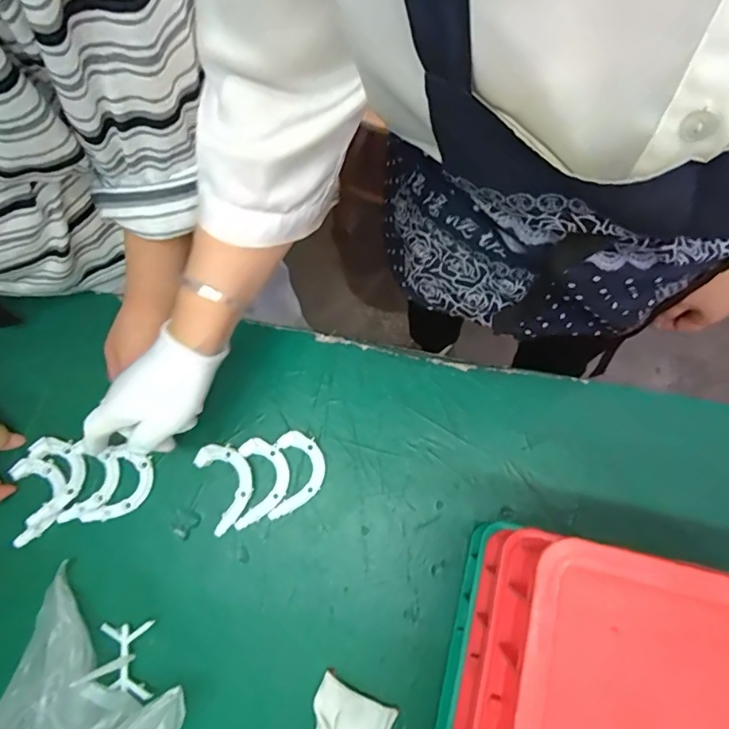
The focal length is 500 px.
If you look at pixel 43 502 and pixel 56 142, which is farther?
pixel 43 502

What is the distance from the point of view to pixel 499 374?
1.701ft

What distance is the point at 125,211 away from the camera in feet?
1.21

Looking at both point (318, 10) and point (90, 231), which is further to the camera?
point (90, 231)

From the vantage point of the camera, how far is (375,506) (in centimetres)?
48.7

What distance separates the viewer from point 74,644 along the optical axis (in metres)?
0.43

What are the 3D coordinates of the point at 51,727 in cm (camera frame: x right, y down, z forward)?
(-24.8, 28.7, 39.6)

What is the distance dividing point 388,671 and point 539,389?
11.98 inches

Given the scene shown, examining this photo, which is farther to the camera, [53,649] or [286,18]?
[53,649]

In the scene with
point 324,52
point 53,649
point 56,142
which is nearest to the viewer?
point 324,52

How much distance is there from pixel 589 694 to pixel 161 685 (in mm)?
359

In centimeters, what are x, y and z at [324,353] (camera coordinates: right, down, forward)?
(-4.2, -1.1, 52.9)

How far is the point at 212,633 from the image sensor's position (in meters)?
0.47

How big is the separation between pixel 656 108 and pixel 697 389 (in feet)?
4.55

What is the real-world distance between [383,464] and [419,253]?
0.714 ft

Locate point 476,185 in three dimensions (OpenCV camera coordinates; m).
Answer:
(0.073, -0.117, 0.327)

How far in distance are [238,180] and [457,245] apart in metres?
0.22

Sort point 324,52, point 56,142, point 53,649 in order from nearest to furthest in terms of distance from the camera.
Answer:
point 324,52
point 56,142
point 53,649

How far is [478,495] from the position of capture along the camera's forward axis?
1.590ft

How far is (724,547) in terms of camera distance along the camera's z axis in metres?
0.47

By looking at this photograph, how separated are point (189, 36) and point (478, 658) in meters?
0.47

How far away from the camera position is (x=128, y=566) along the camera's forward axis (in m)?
0.48

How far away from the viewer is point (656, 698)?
329 millimetres
